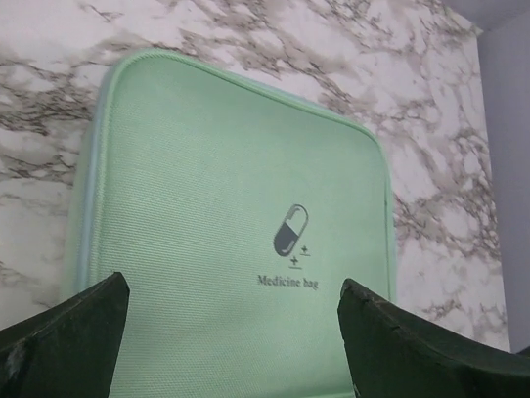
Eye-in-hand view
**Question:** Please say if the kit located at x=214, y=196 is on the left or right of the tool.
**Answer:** Left.

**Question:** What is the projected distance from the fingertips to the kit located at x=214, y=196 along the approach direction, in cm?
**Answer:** About 8.5 centimetres.

